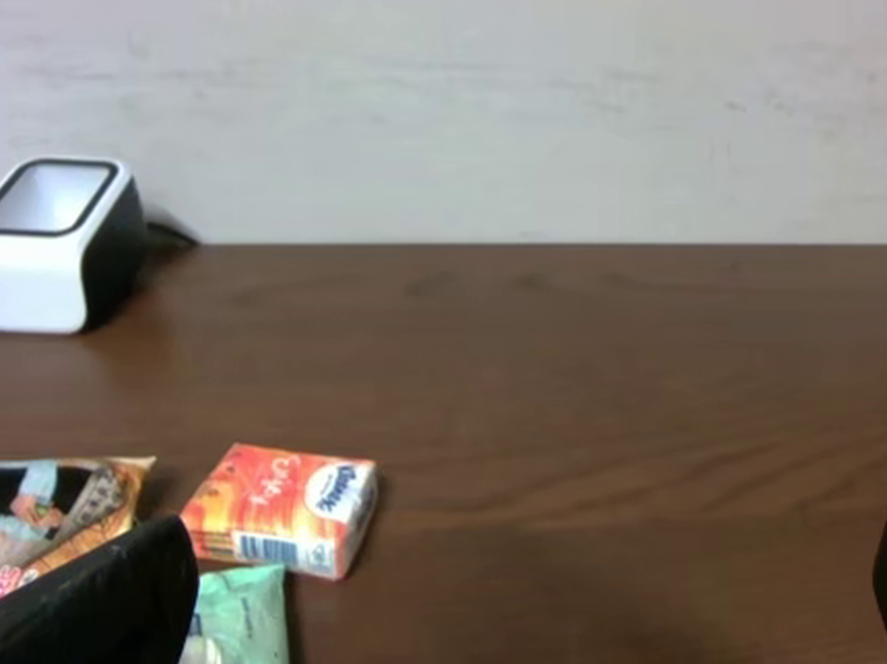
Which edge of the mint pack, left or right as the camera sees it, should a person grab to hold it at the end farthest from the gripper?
Left.
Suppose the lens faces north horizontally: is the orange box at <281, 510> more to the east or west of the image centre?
West.
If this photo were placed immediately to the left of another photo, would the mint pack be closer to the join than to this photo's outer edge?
No.
